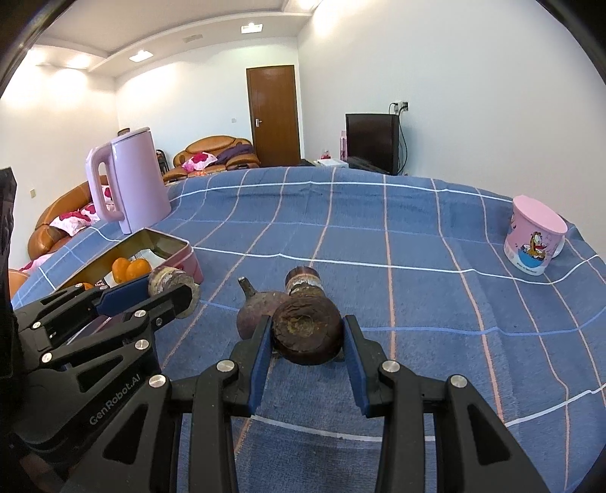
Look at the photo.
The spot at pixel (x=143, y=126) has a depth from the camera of 295 centimetres.
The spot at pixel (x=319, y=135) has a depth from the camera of 311 centimetres.
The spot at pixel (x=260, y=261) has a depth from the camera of 28 centimetres.
